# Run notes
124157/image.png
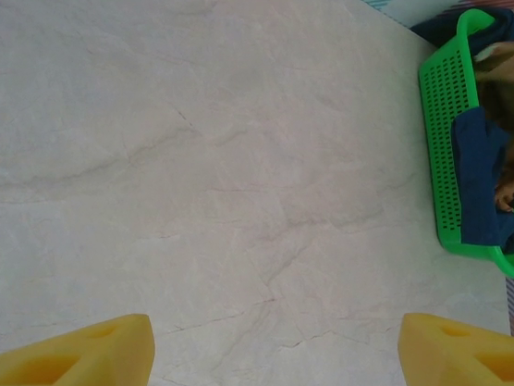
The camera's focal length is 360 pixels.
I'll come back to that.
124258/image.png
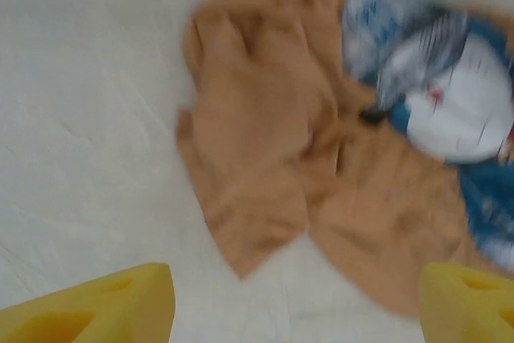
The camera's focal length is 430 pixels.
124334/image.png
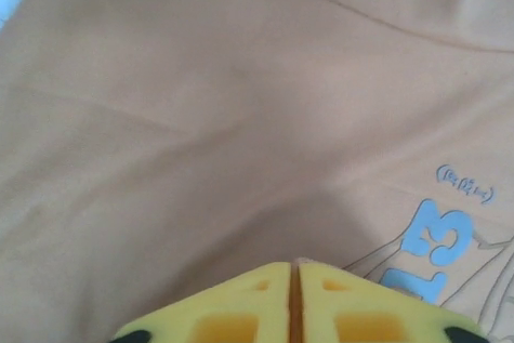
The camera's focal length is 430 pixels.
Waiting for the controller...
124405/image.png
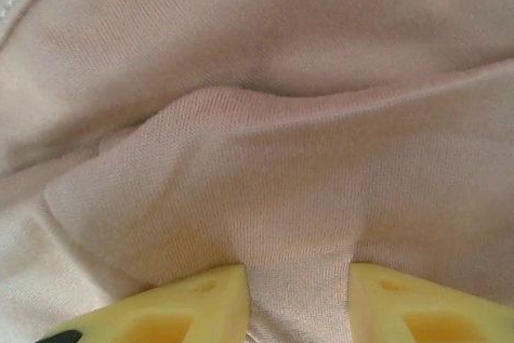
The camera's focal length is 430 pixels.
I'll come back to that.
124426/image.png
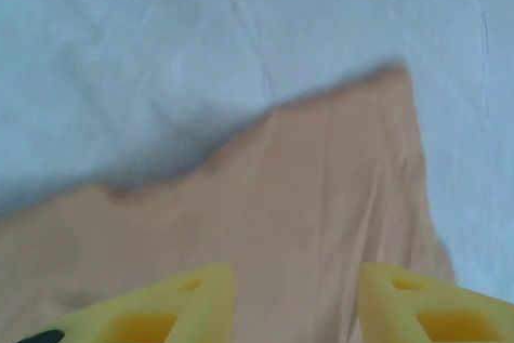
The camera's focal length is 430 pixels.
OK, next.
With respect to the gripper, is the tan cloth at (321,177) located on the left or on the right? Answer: right
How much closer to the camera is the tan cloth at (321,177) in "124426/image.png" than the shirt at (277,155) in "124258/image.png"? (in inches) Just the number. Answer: 4
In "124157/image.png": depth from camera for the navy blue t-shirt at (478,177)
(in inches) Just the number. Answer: 17
